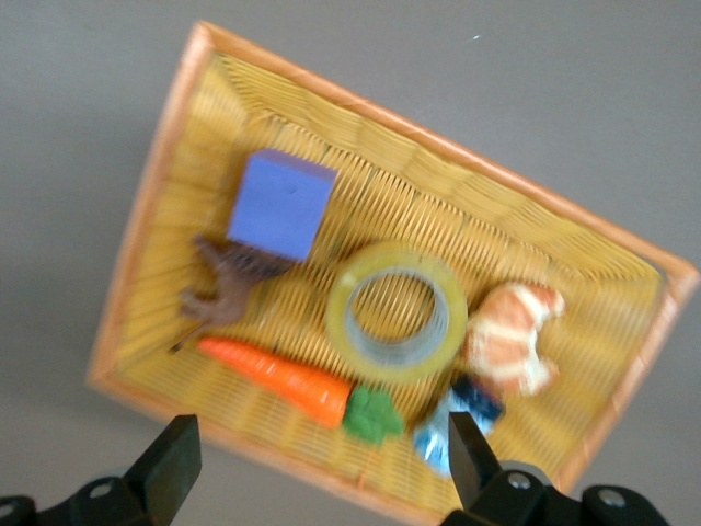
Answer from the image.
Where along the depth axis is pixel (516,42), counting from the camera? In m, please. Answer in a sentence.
The distance between the lens and pixel (516,42) is 0.335 m.
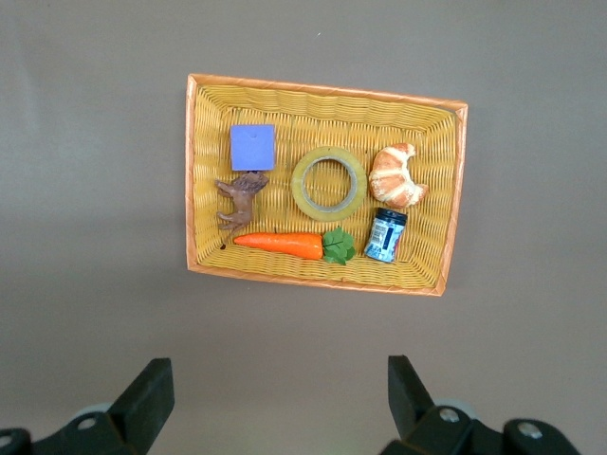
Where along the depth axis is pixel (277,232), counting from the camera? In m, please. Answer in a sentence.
The distance between the lens and pixel (277,232) is 0.594 m.
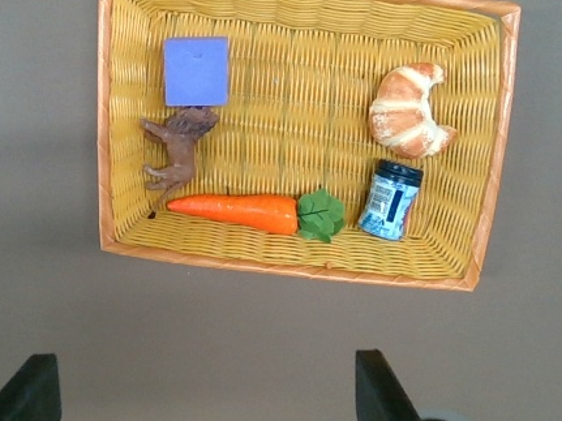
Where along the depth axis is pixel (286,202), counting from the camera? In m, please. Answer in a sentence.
The distance between the lens and pixel (286,202) is 0.536 m.
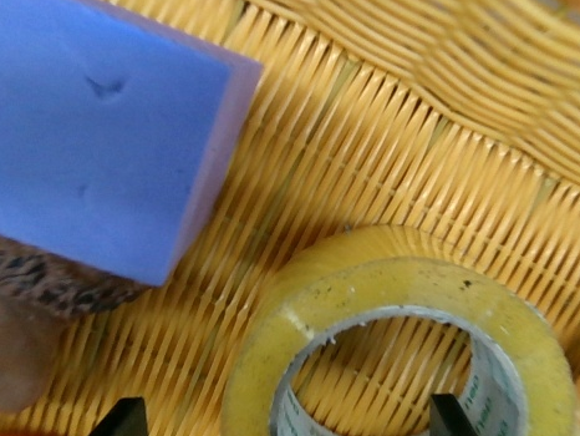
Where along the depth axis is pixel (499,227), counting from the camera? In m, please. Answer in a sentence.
The distance between the lens and pixel (499,227) is 0.177 m.
